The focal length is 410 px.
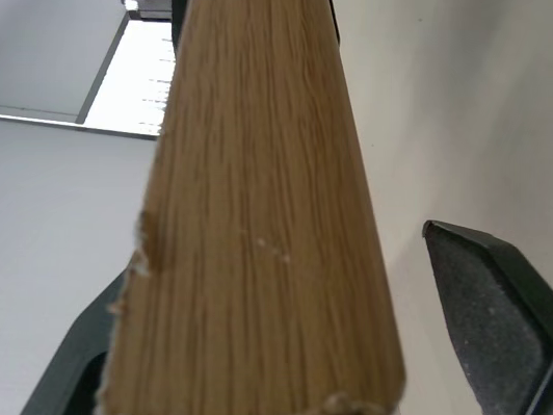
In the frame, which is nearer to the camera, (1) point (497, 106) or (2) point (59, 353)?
(2) point (59, 353)

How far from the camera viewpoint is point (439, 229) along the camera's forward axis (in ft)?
0.311

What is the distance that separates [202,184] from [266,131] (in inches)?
0.58

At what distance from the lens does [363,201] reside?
0.066m

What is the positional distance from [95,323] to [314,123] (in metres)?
0.050

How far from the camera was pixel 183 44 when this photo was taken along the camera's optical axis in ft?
0.264

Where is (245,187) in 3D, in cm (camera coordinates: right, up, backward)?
(-0.5, 0.3, -6.2)

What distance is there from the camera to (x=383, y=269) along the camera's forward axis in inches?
2.39

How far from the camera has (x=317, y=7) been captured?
0.304ft

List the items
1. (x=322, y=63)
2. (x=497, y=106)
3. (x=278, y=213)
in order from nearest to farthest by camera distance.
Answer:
(x=278, y=213) → (x=322, y=63) → (x=497, y=106)

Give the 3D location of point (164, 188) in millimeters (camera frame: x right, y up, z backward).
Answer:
(-17, 3, -62)

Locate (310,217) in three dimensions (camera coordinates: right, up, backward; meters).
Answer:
(0.005, -0.002, -0.061)

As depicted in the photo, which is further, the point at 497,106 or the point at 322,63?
the point at 497,106

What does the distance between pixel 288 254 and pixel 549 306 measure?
0.042 m

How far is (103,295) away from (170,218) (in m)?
0.024

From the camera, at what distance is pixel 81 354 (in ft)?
0.207

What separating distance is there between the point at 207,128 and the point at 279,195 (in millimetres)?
17

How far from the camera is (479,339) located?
7.3 centimetres

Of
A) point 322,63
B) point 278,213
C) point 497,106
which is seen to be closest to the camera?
point 278,213

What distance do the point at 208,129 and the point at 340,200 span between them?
0.96 inches

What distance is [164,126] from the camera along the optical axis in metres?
0.069

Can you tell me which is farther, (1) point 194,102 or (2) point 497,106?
(2) point 497,106

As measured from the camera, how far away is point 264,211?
2.38 inches
